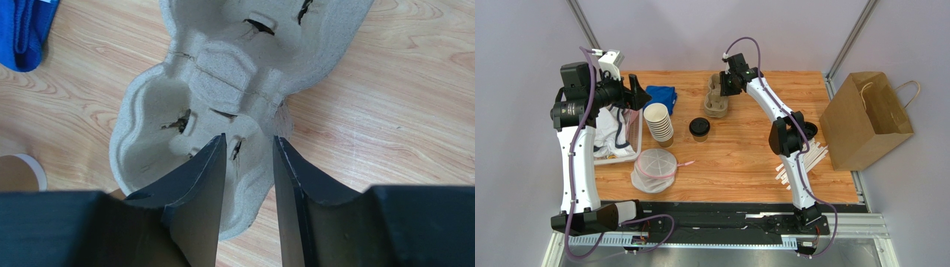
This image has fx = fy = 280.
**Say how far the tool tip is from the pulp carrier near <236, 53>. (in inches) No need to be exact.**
It measures 2 inches.

